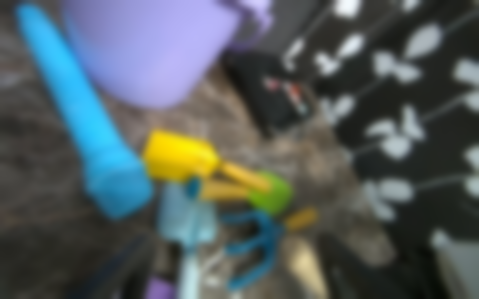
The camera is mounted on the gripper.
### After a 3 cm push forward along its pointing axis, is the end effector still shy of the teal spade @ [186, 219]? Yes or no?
yes

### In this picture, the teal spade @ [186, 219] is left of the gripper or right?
left

